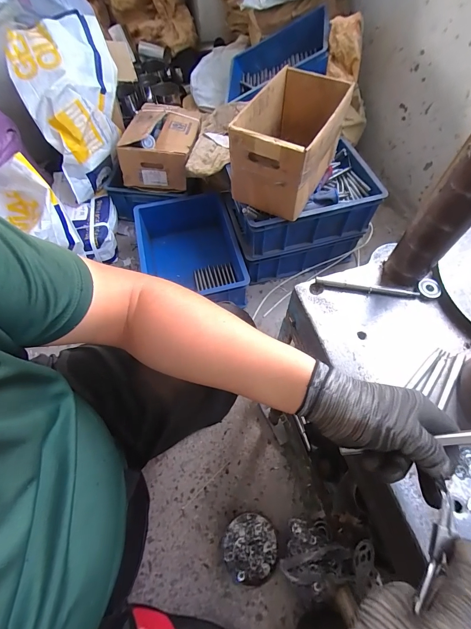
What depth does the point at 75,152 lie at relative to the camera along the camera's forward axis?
3.081 ft

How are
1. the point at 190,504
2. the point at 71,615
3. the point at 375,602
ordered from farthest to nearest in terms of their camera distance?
the point at 190,504, the point at 71,615, the point at 375,602

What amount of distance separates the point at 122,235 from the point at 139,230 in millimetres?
109

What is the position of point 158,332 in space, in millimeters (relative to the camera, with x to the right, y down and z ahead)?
(-86, 19, 348)

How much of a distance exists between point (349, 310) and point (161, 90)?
140.2cm

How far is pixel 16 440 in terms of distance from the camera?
0.257 meters

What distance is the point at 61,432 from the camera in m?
0.326

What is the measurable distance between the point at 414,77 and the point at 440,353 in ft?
3.511

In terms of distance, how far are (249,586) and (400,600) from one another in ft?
1.708

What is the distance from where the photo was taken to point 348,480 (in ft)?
2.150

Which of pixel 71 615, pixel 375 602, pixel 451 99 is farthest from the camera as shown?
pixel 451 99

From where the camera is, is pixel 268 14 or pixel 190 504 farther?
pixel 268 14

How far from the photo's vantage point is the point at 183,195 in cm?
102.6

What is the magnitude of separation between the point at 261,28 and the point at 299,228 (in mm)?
897

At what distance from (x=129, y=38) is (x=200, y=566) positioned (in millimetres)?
2109

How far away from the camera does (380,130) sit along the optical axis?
3.927ft

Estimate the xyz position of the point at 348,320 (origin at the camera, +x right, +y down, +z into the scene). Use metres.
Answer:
(0.177, 0.008, 0.475)

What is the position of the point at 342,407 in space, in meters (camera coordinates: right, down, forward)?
(0.101, 0.086, 0.288)

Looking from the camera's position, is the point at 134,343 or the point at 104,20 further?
the point at 104,20

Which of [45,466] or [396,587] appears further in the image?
[45,466]

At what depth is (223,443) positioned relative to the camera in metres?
0.808

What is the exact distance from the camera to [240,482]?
76.9 cm

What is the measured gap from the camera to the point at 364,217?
2.862 feet
